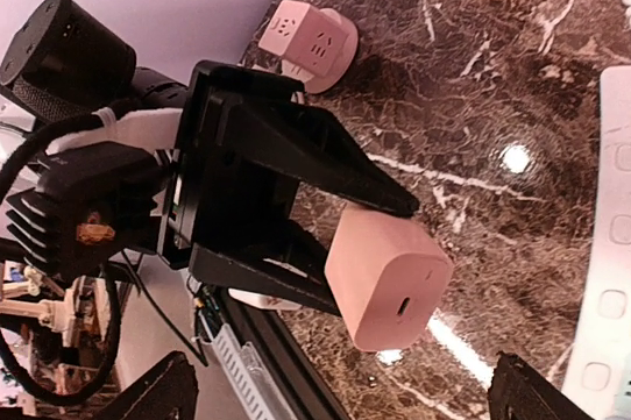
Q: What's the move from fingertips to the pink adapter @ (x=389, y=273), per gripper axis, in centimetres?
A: 1.4 centimeters right; 0.9 centimeters up; 3.2 centimeters forward
